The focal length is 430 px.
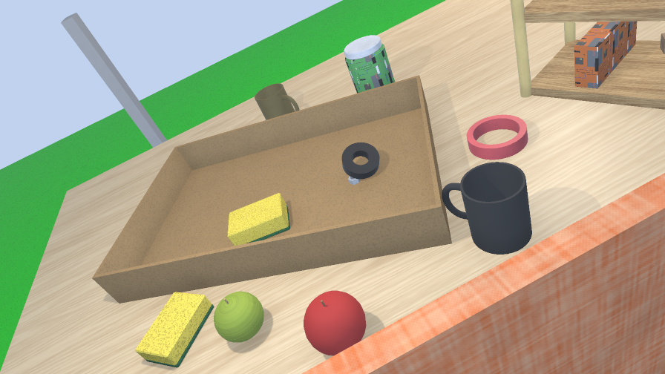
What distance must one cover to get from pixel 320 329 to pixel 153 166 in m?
0.868

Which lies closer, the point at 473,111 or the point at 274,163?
the point at 473,111

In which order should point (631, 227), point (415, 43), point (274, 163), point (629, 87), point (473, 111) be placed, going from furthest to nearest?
1. point (415, 43)
2. point (274, 163)
3. point (473, 111)
4. point (629, 87)
5. point (631, 227)

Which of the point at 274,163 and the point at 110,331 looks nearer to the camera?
the point at 110,331

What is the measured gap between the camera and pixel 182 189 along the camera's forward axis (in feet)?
3.378

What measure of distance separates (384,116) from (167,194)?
517mm

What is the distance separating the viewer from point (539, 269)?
0.788ft

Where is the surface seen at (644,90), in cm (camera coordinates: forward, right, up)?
(69.8, 50.3, 15.6)

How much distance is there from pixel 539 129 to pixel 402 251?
334mm

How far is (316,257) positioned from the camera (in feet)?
2.184

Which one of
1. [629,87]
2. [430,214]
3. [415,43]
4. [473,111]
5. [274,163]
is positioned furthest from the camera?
[415,43]

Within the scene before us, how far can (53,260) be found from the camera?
996 millimetres

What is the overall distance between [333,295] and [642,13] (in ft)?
1.915

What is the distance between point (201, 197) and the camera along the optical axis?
3.177ft

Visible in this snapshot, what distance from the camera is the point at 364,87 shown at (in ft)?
3.060

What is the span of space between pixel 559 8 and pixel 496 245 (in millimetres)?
415

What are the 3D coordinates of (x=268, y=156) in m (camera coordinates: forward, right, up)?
(1.004, -0.149, 0.071)

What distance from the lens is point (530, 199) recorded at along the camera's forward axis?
633 millimetres

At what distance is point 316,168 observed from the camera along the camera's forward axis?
891mm

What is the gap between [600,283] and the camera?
26.0 centimetres

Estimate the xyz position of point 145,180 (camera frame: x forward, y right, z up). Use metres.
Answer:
(1.147, -0.497, 0.017)

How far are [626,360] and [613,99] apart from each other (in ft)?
1.767

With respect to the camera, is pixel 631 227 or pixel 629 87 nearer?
pixel 631 227
